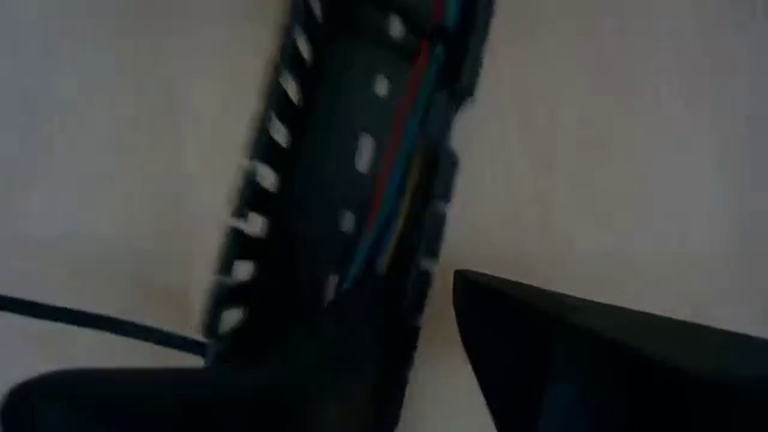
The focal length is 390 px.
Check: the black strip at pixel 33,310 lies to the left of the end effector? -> yes
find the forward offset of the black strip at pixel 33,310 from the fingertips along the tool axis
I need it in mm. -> roughly 16 mm
